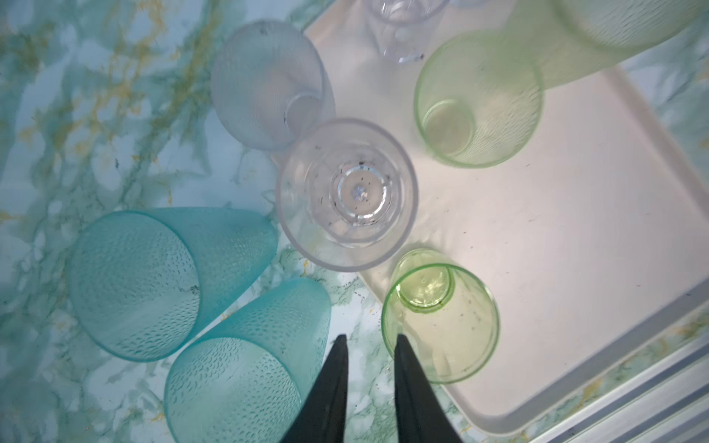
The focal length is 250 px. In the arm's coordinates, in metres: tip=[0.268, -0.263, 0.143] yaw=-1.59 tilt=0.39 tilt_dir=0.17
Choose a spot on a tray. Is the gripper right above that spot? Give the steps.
Tray: at (577, 226)
Spot straight below the gripper: (379, 249)
Offset right in the picture ≈ 0.176 m
Offset up in the picture ≈ 0.021 m
Picture right, in the arm's axes = (cos(yaw), sin(yaw)) = (cos(-1.59), sin(-1.59)) = (-0.019, -1.000)
Picture up, in the arm's axes = (-sin(yaw), cos(yaw)) = (1.000, -0.019)
Move = offset right × picture right + offset up × picture up = 0.176 × (-0.019, -1.000) + 0.021 × (1.000, -0.019) = (0.018, -0.176) m
New position = tip + move = (0.268, -0.263) + (0.018, -0.176) = (0.286, -0.439) m
Length of the move = √(0.018² + (-0.176)²) = 0.177 m
Lined up (within 0.02 m)? 0.177 ≥ 0.02, so no
